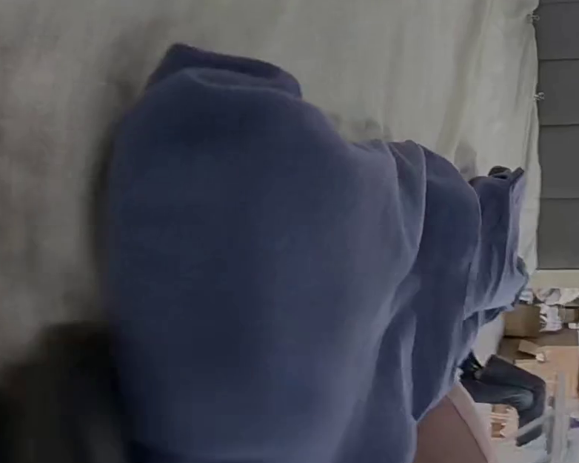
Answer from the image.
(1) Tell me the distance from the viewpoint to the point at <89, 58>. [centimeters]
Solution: Approximately 7.6 cm
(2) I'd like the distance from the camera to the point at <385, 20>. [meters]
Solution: Approximately 0.192 m
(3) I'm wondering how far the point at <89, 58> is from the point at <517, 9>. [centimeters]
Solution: Approximately 81.6 cm
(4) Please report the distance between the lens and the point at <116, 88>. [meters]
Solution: Approximately 0.083 m
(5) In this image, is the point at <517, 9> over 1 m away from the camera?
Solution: No
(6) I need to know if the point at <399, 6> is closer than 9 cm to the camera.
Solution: No
